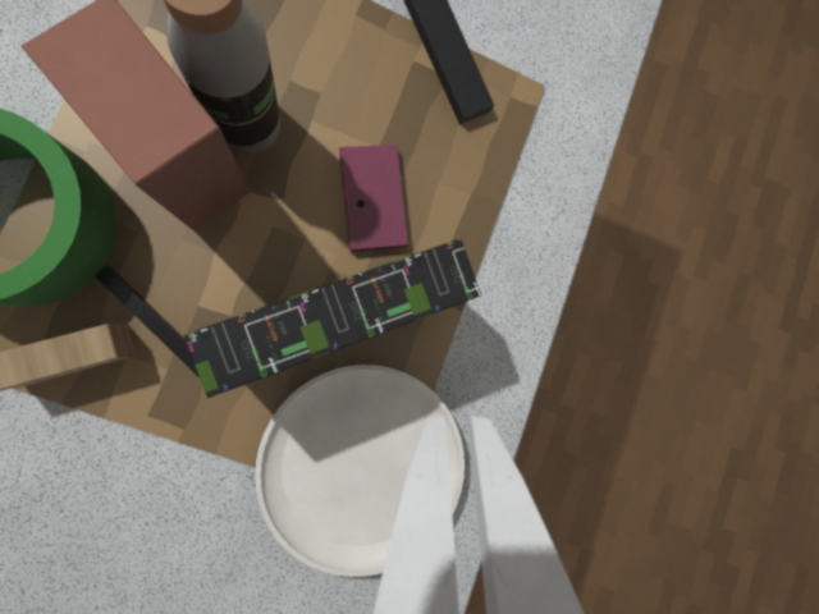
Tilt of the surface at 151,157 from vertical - 90 degrees
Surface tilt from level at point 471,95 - 0 degrees
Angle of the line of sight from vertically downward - 11 degrees
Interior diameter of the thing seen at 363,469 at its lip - 5 inches
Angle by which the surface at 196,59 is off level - 72 degrees
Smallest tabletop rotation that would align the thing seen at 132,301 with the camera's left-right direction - 46 degrees
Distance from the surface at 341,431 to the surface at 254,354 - 5 inches
